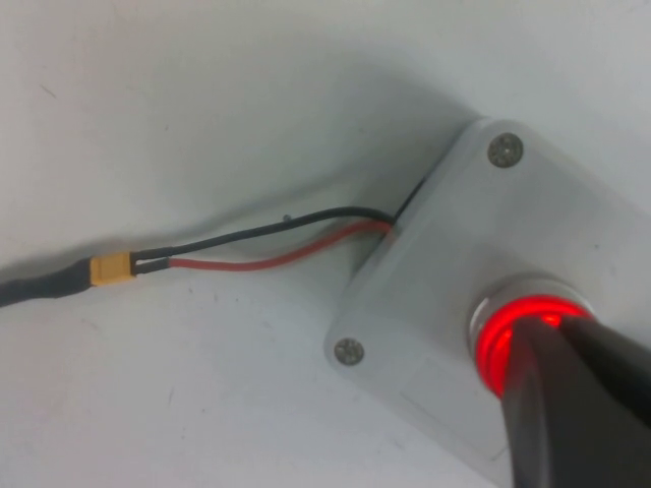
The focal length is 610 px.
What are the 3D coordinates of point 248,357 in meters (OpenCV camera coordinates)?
(-0.025, 0.039, 0.224)

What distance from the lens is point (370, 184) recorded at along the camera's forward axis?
203mm

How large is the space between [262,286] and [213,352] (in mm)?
32

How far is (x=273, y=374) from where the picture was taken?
0.224 metres

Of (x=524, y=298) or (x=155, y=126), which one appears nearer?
(x=524, y=298)

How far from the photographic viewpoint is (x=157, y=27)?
20.2 centimetres

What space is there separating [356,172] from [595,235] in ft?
0.292

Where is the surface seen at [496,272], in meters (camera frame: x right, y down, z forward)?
(0.039, 0.005, 0.134)

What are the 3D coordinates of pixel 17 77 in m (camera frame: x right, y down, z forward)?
(-0.103, -0.060, 0.214)

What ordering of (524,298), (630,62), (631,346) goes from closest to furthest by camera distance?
(631,346) → (524,298) → (630,62)

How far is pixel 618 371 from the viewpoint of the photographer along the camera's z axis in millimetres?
87

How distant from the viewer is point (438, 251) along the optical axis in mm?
135

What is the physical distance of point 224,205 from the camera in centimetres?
21.2

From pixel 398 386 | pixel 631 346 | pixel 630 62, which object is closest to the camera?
pixel 631 346

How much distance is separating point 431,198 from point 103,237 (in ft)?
0.441

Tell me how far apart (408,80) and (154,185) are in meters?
0.093

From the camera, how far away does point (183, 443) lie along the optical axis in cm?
23.6

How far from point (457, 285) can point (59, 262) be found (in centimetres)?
15.3

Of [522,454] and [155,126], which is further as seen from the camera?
[155,126]

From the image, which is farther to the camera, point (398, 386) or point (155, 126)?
point (155, 126)

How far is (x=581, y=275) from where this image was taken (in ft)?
0.432

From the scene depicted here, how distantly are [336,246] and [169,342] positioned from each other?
73 mm

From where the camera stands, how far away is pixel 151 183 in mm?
214
